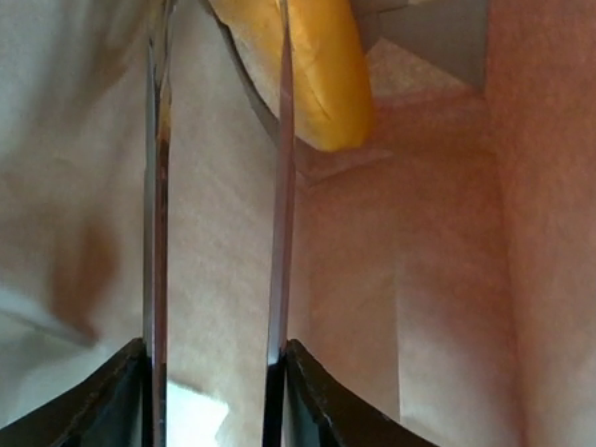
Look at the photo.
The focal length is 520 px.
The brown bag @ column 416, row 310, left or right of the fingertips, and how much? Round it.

3 in right

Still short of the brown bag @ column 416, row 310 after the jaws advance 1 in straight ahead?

yes

